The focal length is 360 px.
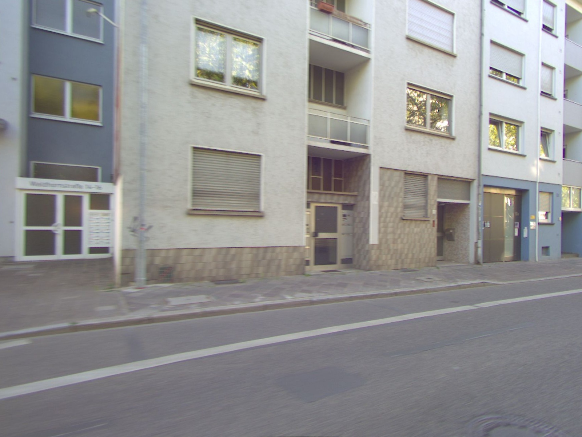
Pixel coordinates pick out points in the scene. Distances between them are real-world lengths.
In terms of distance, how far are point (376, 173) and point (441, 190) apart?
11.1 ft

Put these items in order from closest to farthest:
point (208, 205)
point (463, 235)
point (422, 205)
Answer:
point (208, 205), point (422, 205), point (463, 235)

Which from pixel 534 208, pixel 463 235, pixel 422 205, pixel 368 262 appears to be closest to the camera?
pixel 368 262

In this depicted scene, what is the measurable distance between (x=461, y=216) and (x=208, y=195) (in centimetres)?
1007

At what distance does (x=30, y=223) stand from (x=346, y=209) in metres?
9.75

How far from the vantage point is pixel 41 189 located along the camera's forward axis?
1135 centimetres

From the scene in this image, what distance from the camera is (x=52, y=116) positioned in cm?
1246

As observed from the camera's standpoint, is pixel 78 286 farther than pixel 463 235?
No

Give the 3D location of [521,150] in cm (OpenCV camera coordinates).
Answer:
(989, -282, 1502)

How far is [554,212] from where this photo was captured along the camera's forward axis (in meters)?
16.4

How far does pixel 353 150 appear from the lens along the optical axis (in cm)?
1097

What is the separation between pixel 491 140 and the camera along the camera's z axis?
16.6 metres

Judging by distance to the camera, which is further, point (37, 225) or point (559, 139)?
point (559, 139)

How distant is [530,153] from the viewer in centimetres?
1535

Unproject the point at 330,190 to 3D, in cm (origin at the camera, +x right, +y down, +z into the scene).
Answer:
(124, -84, 1103)

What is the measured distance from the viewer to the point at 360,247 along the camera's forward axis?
36.8 ft

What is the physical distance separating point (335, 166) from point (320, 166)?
947 mm

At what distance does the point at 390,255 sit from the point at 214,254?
5772 mm

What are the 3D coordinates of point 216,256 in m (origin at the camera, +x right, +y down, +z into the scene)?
(-1.79, 0.89, 8.69)

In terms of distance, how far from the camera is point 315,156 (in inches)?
538

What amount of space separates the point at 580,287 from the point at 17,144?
1630 cm

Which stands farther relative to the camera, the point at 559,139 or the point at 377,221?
the point at 559,139

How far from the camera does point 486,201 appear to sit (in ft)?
47.1
